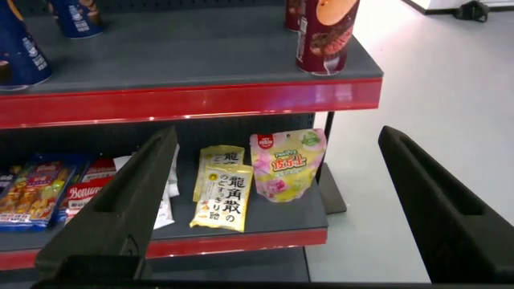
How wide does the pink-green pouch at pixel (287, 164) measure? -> about 16.4 cm
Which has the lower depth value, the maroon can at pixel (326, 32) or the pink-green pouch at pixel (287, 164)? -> the maroon can
